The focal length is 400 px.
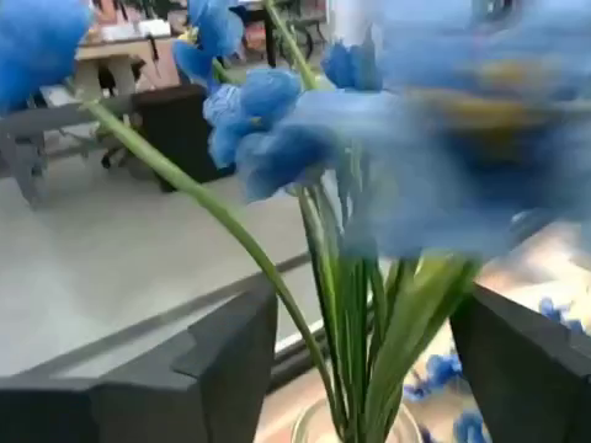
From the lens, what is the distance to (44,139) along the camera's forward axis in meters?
2.68

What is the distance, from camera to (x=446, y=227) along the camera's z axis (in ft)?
0.24

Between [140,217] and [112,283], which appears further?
[140,217]

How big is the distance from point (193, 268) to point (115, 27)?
1536mm

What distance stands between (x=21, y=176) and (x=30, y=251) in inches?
23.52

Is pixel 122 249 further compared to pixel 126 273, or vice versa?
pixel 122 249

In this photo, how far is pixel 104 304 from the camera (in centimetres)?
175.8

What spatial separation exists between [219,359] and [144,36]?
8.831 feet

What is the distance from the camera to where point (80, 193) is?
8.885ft

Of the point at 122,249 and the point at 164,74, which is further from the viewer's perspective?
the point at 164,74

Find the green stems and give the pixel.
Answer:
(356, 309)

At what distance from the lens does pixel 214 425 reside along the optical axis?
0.210 feet

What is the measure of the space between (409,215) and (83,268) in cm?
219.6

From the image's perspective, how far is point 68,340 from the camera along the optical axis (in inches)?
62.60

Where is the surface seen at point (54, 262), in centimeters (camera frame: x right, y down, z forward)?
(-118.3, 20.5, 205.8)

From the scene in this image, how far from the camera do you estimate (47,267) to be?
203.2cm

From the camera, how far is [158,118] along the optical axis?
7.707 feet

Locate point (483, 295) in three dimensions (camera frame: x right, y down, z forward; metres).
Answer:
(0.043, 0.017, 0.088)
